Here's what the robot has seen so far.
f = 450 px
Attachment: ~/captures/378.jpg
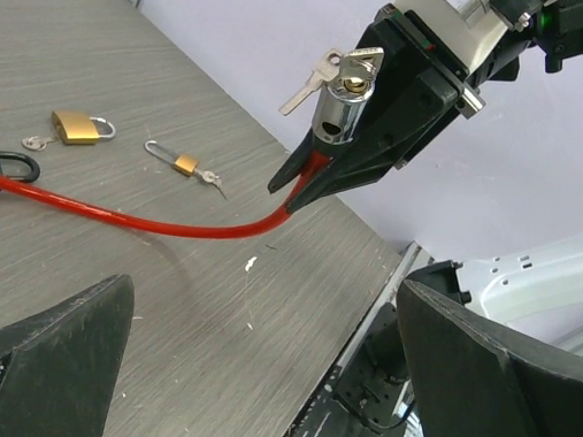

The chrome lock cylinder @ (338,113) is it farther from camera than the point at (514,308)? No
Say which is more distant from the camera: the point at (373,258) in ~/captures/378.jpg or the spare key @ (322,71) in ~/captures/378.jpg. point at (373,258) in ~/captures/378.jpg
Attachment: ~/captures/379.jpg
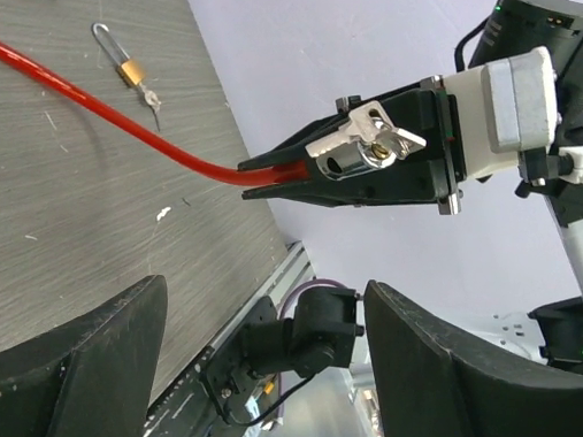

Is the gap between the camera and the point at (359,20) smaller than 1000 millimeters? Yes
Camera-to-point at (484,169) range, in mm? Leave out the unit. 256
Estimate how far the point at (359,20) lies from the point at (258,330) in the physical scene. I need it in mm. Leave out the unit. 493
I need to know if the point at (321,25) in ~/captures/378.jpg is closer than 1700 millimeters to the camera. Yes
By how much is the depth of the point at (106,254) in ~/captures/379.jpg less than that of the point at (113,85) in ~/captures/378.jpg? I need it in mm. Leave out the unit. 247
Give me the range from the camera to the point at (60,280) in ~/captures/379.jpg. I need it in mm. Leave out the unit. 348
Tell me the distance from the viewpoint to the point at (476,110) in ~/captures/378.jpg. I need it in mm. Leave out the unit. 253
